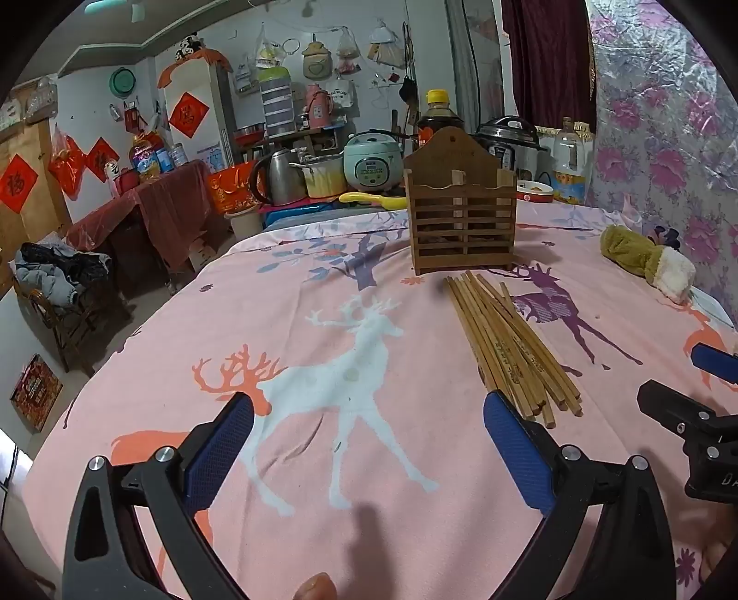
Input: How far back from the lens is the point at <478, 375>?
Output: It's roughly 8.3 in from the lens.
Input: So how far away from us is the pink deer-print cloth at <323, 286> in this picture?
Output: About 14.2 in.
Input: What is the distance between the camera and the slatted wooden holder at <461, 222>?
Output: It's about 13.3 in away.
Input: In this picture, how far from the camera is the point at <203, 406>?
Output: 8.0 in from the camera.
Input: I need to know if the point at <422, 279> is closer than 35 in to the camera. Answer yes or no.
Output: yes
